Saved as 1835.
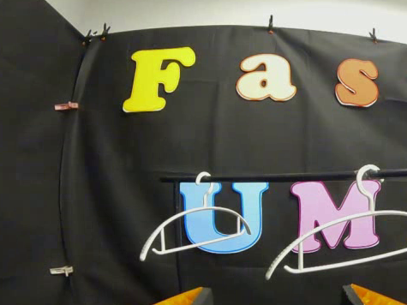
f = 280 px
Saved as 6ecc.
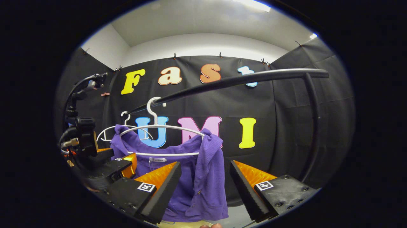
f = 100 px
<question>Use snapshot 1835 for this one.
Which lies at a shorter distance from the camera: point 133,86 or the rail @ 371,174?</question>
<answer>The rail @ 371,174.</answer>
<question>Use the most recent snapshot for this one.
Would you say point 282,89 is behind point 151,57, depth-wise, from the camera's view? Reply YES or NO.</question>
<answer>NO.</answer>
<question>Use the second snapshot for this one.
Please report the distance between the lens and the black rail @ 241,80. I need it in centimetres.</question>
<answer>14.8 cm.</answer>
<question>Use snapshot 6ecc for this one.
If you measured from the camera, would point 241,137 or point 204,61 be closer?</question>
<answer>Point 241,137.</answer>
